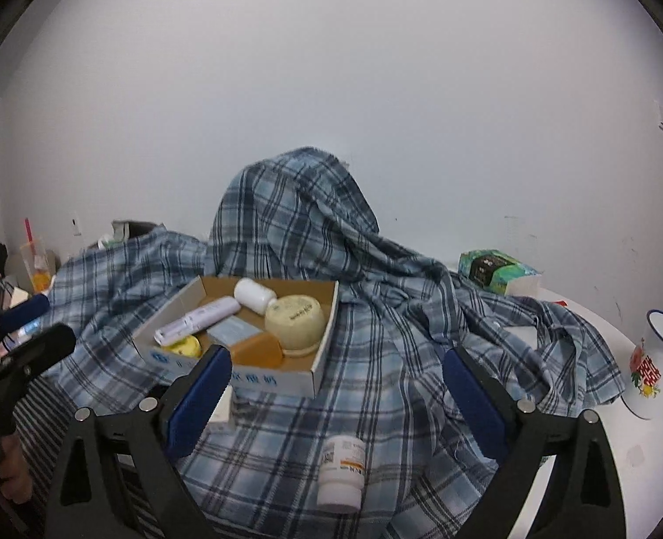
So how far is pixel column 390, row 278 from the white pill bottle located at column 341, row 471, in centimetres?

28.4

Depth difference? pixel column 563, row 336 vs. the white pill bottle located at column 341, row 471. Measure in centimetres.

8.8

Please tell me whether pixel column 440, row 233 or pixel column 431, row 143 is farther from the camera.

pixel column 440, row 233

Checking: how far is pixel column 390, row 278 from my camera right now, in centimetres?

38.8

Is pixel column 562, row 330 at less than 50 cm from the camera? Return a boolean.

True

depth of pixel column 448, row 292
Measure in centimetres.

30.5

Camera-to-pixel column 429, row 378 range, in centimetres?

22.6

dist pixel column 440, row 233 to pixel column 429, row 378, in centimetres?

37.1

